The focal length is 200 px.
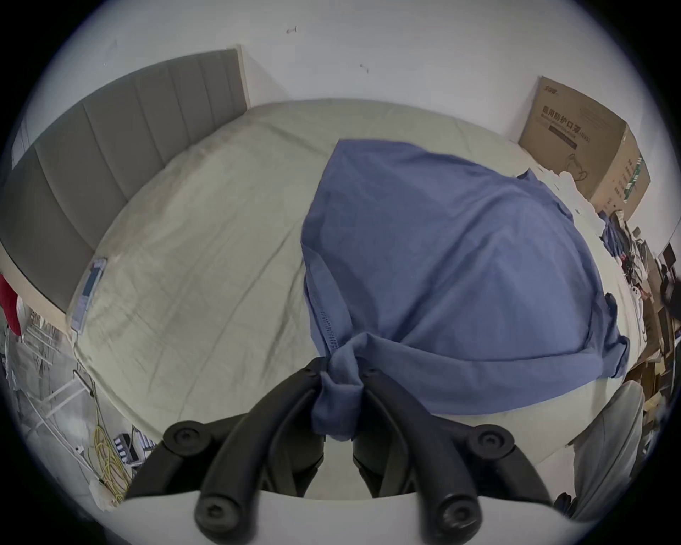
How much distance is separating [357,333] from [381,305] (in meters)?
0.03

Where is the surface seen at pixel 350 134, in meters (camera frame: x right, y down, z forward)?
(0.023, -0.319, 0.393)

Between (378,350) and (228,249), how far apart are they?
0.628 feet

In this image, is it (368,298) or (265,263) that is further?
(265,263)

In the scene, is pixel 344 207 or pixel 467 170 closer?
pixel 344 207

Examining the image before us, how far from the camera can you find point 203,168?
1.097 ft

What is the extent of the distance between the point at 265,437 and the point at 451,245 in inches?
9.23

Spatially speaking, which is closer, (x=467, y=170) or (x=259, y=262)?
(x=259, y=262)

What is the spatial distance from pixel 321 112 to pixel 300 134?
0.26m

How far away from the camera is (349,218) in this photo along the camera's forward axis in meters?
0.23

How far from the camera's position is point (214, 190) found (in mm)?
280

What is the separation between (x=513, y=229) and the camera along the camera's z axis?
22.7 centimetres

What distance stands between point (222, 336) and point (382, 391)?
5.77 inches

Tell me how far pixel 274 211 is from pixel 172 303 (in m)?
0.17

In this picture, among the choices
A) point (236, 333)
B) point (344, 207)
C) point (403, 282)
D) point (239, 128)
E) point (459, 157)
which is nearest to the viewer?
point (236, 333)

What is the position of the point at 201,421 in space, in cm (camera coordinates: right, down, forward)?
(-11.5, 12.3, 11.1)

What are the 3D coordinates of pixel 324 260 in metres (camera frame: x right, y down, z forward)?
(-0.016, -0.013, 0.198)

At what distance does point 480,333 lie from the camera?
6.18 inches

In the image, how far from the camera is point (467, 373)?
13.5cm

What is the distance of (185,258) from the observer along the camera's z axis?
203 millimetres

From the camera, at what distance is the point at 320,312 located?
16.4 centimetres

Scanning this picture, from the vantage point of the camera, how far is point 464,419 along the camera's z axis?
123 mm

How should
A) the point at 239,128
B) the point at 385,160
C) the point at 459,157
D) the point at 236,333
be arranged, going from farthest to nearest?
the point at 239,128
the point at 459,157
the point at 385,160
the point at 236,333
